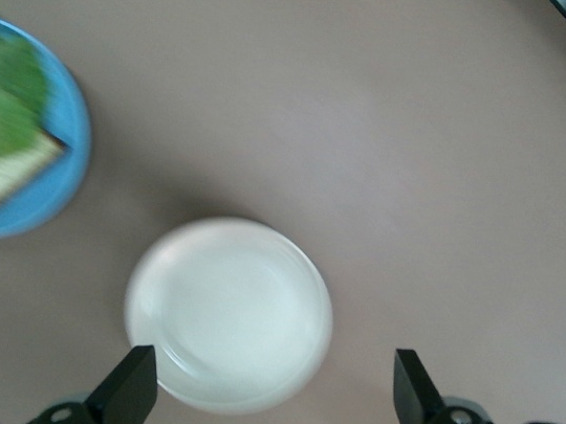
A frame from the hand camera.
<question>how far left or right do the fingers have to go to be in line with the blue plate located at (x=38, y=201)
A) right by 248 millimetres B) left by 248 millimetres</question>
<answer>B</answer>
<question>How far in the gripper's pointing direction does the blue plate lie beyond the fingertips?
A) 238 millimetres B) 166 millimetres</question>
<answer>A</answer>
<question>Gripper vs the blue plate in the camera picture: move up or move down to point straight at it?
A) up B) down</question>
<answer>A</answer>
